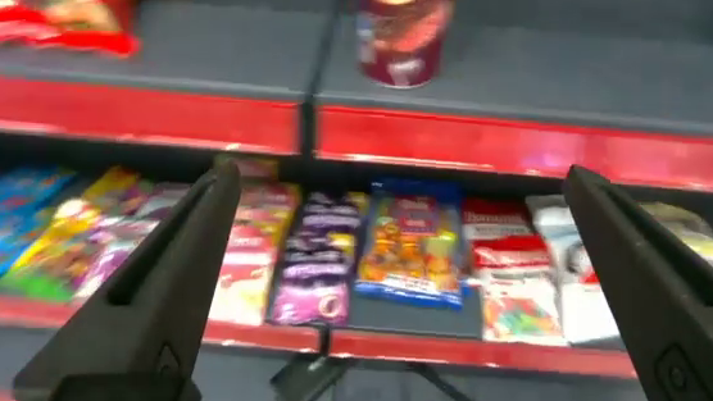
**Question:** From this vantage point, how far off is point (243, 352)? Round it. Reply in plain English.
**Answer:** Along the camera's viewing axis, point (243, 352) is 97 cm out.

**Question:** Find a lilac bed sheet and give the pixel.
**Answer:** This photo doesn't show any lilac bed sheet.

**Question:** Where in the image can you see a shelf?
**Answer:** (580, 49)

